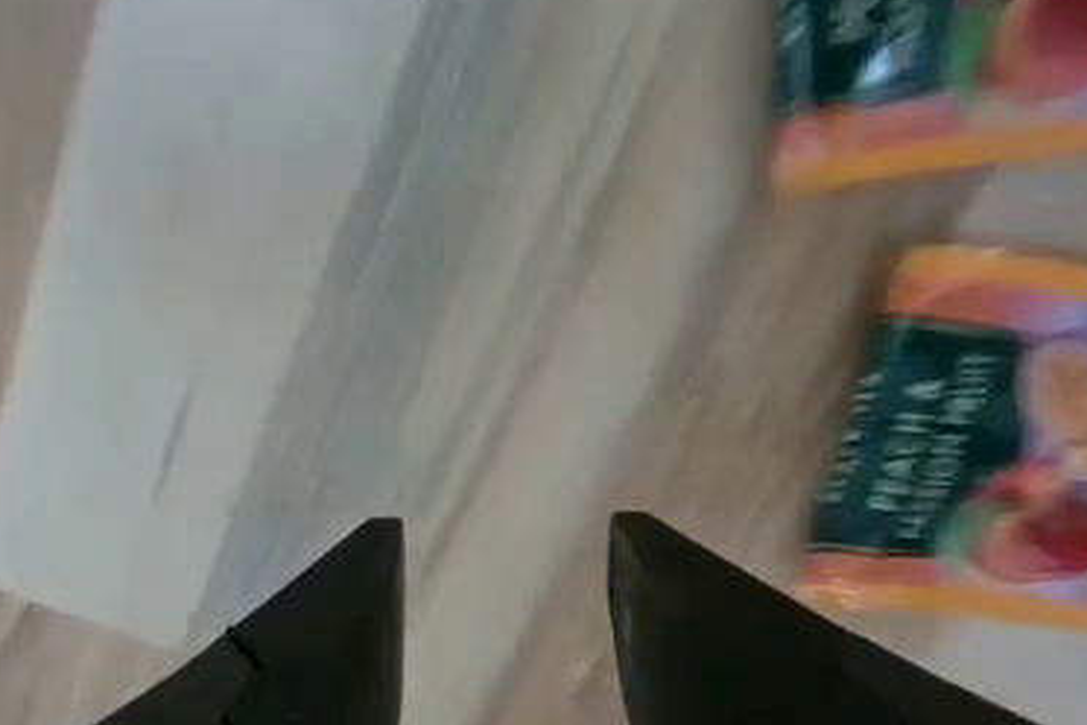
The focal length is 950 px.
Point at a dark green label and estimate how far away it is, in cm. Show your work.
Position in the image: (936, 422)
Opposite edges: (894, 554), (972, 324)
Size in the image = sqrt((972 - 894)^2 + (554 - 324)^2) = 243 px
True size: about 4.2 cm
Distance = focal length * true size / size in the image = 950 * 4.2 / 243 = 16.4 cm
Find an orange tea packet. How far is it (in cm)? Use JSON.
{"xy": [1085, 407], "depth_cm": 15.3}
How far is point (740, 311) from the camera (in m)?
0.150
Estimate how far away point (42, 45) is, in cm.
13.4
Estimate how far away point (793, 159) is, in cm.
13.7
